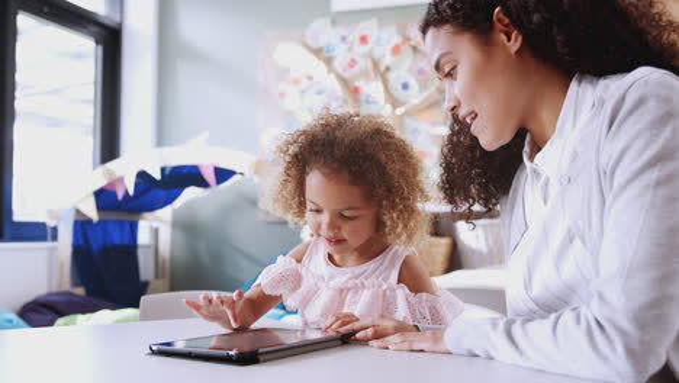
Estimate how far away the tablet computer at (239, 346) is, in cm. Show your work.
Edge pixels: (173, 356), (355, 333)
True size ≈ 17.7 cm
Size in pixels = √((355 − 173)² + (356 − 333)²) = 183 px
Focal length ≈ 700 px
Depth = focal length × true size / size in pixels = 700 × 17.7 / 183 = 67.7 cm
